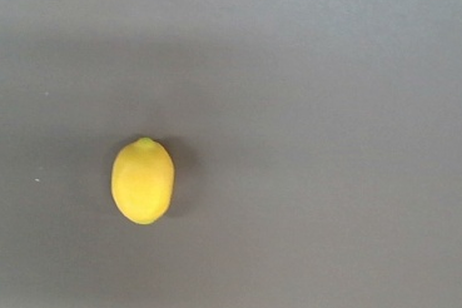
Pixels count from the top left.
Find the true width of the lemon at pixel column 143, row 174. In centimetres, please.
6 centimetres.
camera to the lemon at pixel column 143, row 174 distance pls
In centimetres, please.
48 centimetres.
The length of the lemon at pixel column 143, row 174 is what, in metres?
0.09 metres.
